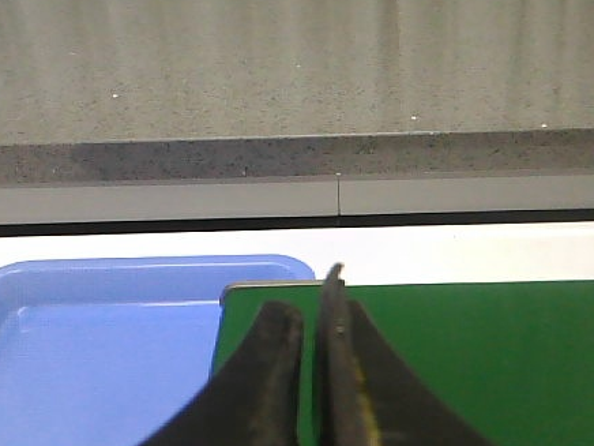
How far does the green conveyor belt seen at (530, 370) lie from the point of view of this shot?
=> 36 cm.
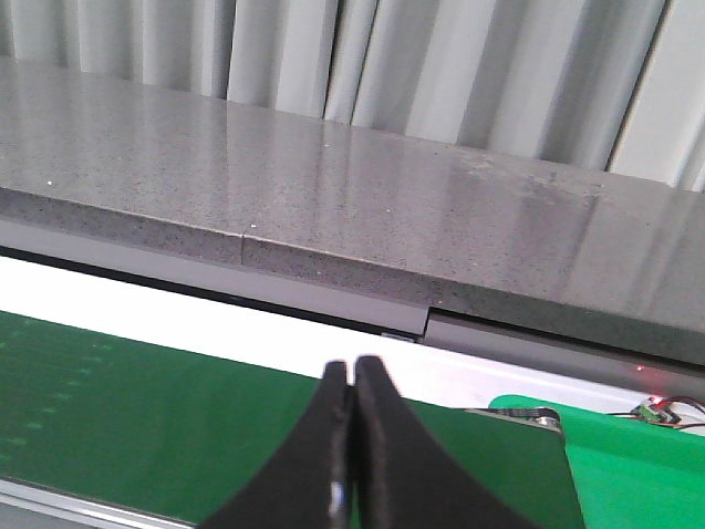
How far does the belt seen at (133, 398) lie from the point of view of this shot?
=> 40 cm.
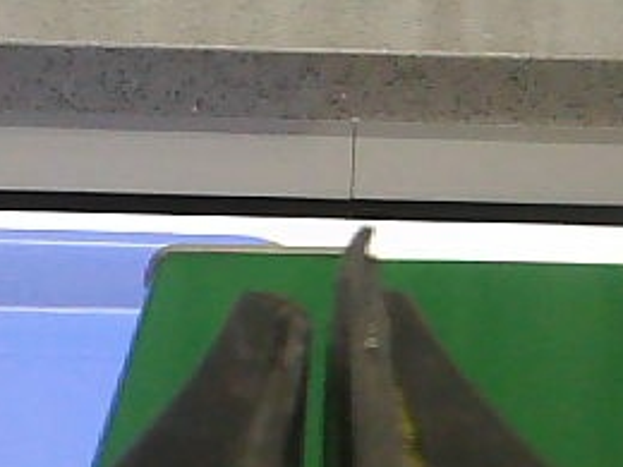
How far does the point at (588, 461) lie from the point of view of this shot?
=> 34 cm.
